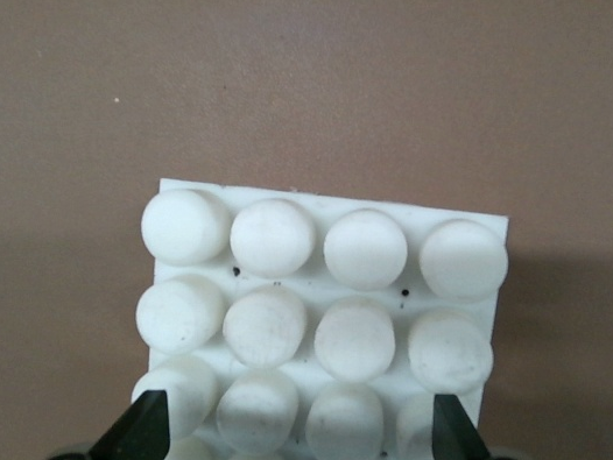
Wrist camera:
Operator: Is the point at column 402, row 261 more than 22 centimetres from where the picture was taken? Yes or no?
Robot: No
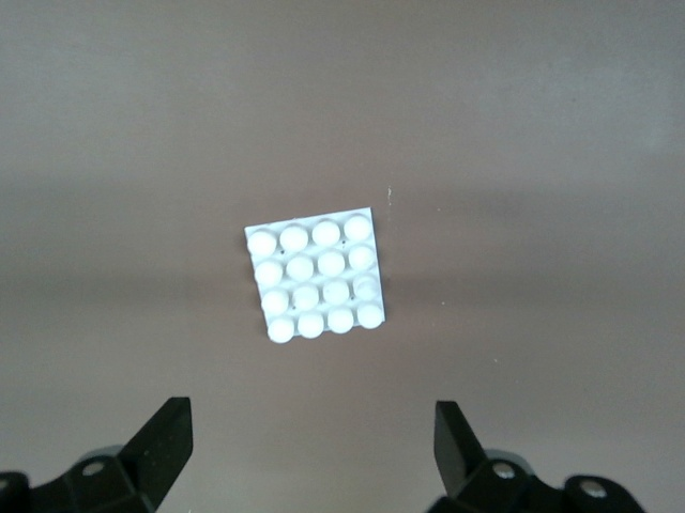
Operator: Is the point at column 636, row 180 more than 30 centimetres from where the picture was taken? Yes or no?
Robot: Yes
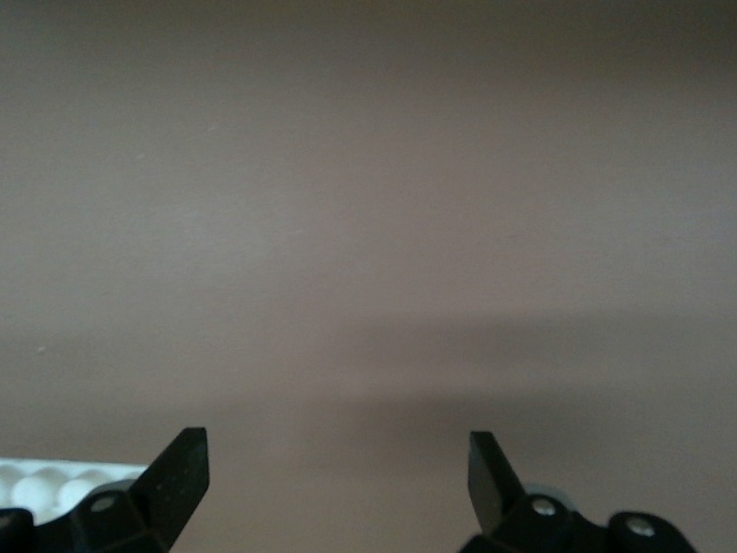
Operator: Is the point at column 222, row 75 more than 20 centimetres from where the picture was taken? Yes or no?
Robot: Yes
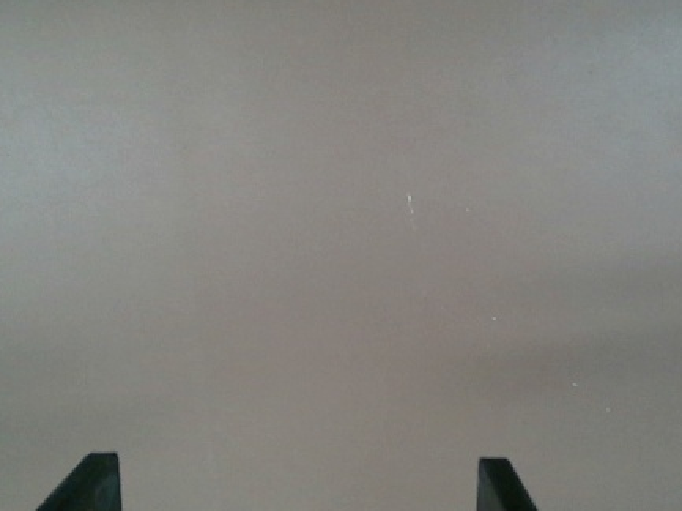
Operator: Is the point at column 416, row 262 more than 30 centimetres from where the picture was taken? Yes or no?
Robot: Yes
